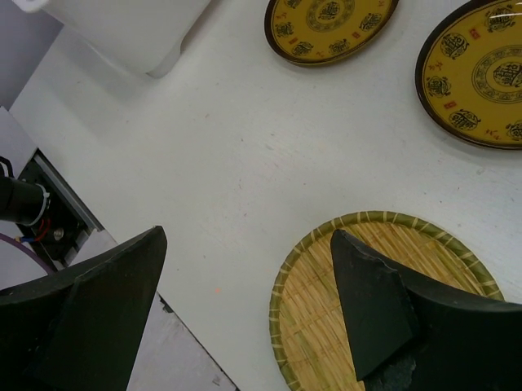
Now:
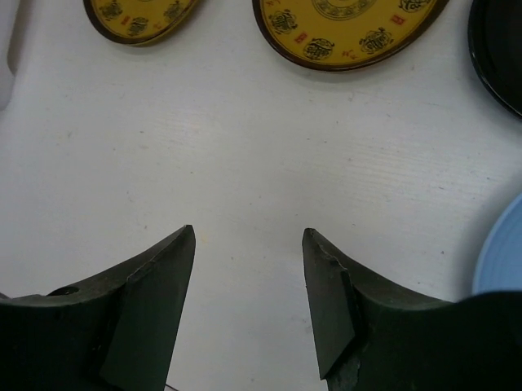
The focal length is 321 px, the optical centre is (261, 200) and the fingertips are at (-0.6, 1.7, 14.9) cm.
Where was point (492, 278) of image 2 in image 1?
out of view
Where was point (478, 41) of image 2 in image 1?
out of view
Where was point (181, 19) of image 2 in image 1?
[344, 56]
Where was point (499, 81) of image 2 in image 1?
out of view
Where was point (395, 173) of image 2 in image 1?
[502, 253]
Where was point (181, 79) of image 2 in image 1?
[324, 104]
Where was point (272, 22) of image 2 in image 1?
[428, 84]
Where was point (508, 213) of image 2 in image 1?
out of view
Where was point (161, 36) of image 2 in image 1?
[321, 63]
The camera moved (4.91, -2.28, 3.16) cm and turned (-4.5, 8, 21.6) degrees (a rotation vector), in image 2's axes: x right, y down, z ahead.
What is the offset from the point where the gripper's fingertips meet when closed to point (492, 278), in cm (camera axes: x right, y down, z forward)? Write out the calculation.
Same point in image 1: out of view, so can't triangulate
Depth ≈ 20.1 cm
Right of the camera ≈ 14.7 cm
Down from the camera ≈ 5.0 cm
From the fingertips = (right, down, depth) - fingertips = (14.7, 5.0, 20.1) - (-0.6, 1.7, 14.9) = (15.3, 3.3, 5.2) cm
Between the fingers? no
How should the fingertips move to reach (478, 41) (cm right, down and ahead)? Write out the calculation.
Same point in image 1: out of view, so can't triangulate
Depth ≈ 20.6 cm
Right of the camera ≈ 14.2 cm
Down from the camera ≈ -10.4 cm
From the fingertips = (right, down, depth) - fingertips = (14.2, -10.4, 20.6) - (-0.6, 1.7, 14.9) = (14.8, -12.1, 5.7) cm
Between the fingers? no
